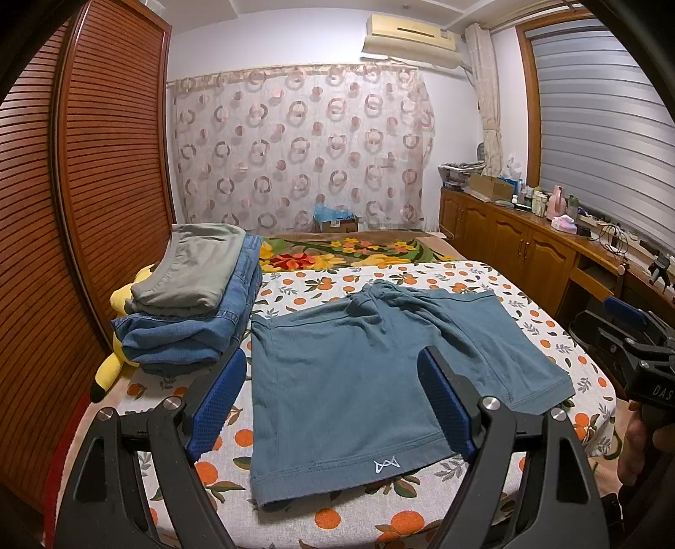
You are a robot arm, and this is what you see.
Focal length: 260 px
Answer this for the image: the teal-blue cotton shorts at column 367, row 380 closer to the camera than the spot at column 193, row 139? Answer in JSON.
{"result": true}

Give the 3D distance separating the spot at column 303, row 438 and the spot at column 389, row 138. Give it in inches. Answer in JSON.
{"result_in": 87.4}

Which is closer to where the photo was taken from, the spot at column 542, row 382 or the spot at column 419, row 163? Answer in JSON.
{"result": "spot at column 542, row 382"}

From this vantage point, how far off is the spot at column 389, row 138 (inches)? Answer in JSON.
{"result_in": 74.3}

